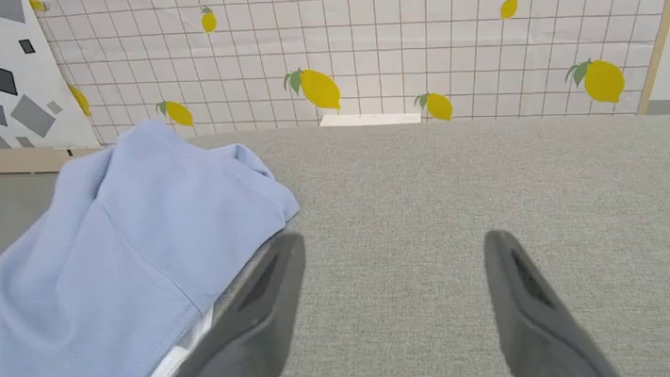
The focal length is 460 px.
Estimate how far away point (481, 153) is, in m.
0.417
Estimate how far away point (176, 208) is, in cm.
30.1
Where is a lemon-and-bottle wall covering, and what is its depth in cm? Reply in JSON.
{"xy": [257, 10], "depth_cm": 89.6}
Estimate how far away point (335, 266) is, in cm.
30.8
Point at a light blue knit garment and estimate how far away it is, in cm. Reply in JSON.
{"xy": [86, 303], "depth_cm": 22.8}
